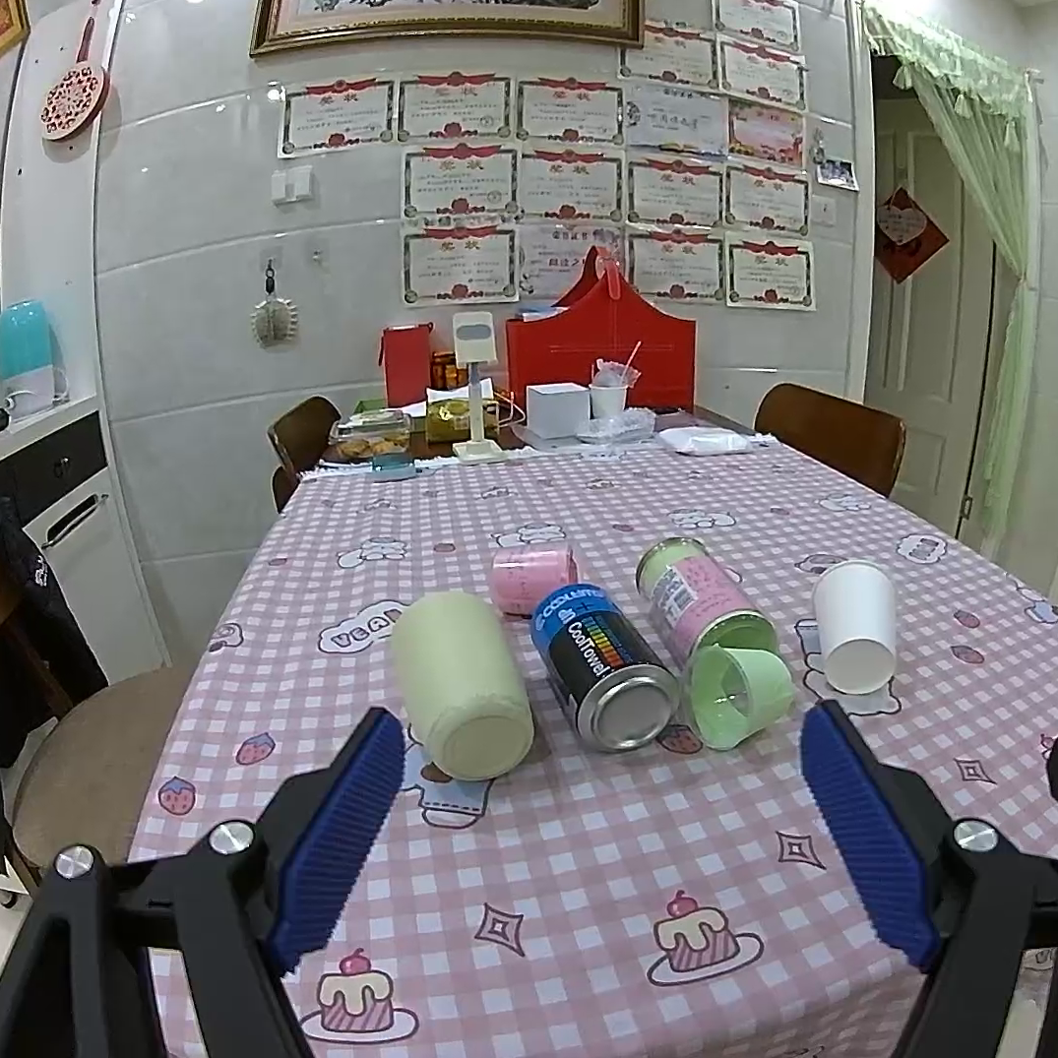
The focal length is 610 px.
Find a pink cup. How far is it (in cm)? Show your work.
Location: (526, 575)
Edge pixels: (489, 585), (577, 574)
Size in pixels = √((577 - 489)² + (585 - 574)²) = 89 px
Real size ≈ 7.3 cm
Distance from the camera = focal length × real size / size in pixels = 610 × 7.3 / 89 = 50.0 cm
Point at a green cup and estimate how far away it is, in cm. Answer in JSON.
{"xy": [739, 691], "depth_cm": 34.3}
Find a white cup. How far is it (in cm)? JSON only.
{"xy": [853, 597], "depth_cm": 41.7}
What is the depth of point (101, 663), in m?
1.048
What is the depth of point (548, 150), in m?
1.210
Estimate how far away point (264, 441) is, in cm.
129.8
